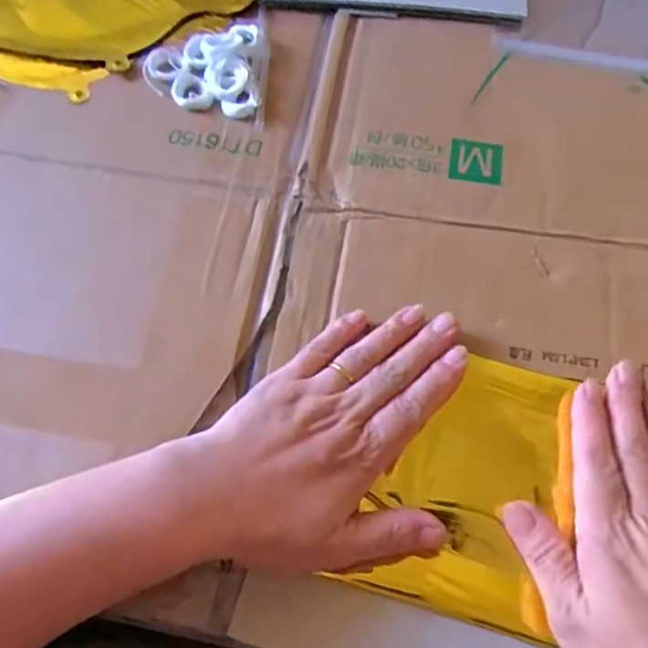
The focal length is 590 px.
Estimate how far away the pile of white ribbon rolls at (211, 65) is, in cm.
41.3
